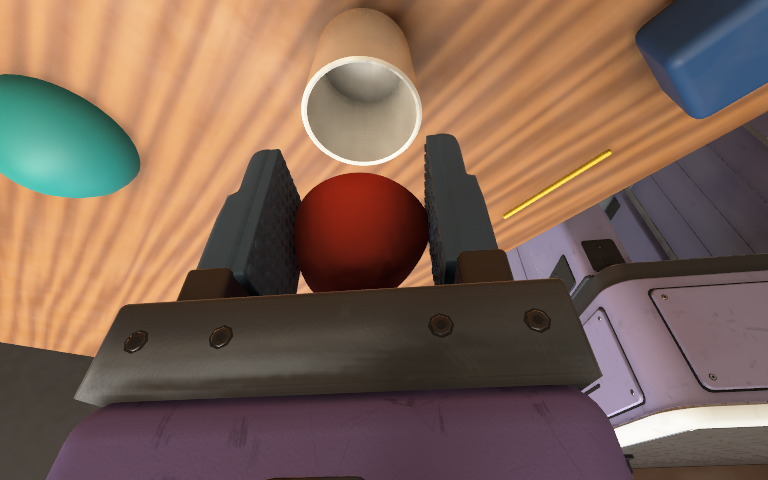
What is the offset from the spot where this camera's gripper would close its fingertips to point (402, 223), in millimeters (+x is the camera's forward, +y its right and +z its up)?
(-19, 15, -17)

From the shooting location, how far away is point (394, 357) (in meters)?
0.060

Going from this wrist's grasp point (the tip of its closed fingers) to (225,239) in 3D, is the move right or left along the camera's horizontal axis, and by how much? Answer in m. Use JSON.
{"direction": "left", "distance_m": 0.034}

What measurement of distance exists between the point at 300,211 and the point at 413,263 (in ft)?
0.144

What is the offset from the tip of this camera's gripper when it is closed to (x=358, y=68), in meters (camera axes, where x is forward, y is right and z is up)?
(0.106, -0.009, 0.099)

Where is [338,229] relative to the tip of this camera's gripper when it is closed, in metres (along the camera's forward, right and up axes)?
(-0.024, -0.005, -0.019)

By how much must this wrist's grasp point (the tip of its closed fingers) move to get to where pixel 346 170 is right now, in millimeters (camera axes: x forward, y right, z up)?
(186, -26, 44)

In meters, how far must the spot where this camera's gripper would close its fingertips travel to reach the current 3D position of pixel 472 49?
0.167

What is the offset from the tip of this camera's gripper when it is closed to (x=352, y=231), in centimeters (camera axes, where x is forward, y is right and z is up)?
(-2.5, -0.1, -2.0)

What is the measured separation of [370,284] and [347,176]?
0.038 m

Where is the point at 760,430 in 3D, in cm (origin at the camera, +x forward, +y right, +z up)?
(27.3, 30.9, -15.6)

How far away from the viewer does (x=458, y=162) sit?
0.102 meters

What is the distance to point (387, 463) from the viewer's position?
0.050 m

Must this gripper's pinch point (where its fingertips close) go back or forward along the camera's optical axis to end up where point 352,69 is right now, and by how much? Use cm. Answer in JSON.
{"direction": "forward", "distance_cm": 10.6}

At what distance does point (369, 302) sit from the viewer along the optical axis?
6.7 centimetres

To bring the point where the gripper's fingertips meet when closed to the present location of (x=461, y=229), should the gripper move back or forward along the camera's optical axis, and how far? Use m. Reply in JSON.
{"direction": "back", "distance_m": 0.045}

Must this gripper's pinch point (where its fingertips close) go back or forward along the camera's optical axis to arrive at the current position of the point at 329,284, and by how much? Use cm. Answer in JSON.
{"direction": "back", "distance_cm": 2.1}

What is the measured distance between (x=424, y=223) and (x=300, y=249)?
1.74 inches

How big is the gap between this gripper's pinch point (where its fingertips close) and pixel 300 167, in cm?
20.0

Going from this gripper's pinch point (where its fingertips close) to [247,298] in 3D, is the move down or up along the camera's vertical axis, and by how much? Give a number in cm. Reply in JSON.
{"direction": "down", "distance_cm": 3.5}
